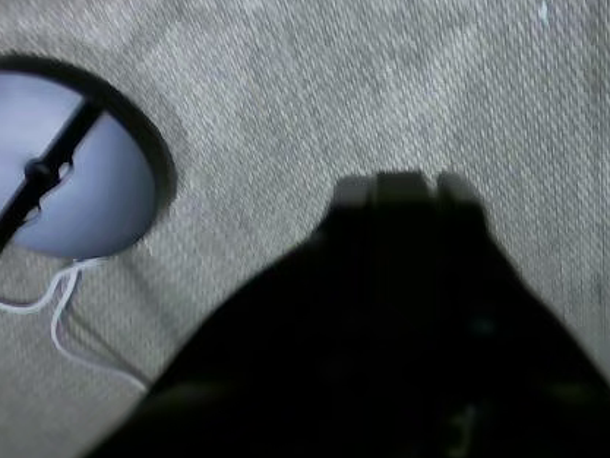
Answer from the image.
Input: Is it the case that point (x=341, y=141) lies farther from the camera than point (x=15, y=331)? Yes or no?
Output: No
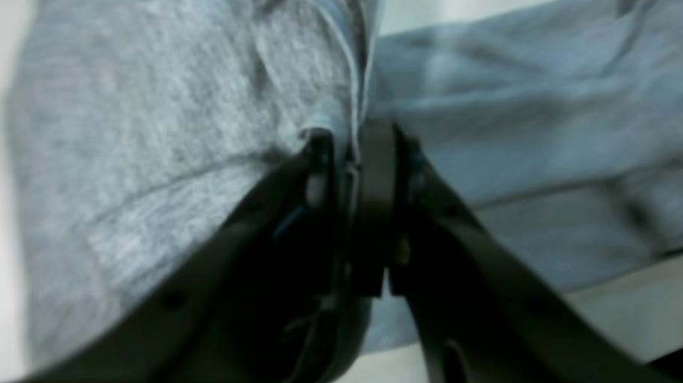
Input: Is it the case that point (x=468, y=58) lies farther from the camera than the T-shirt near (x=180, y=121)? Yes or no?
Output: Yes
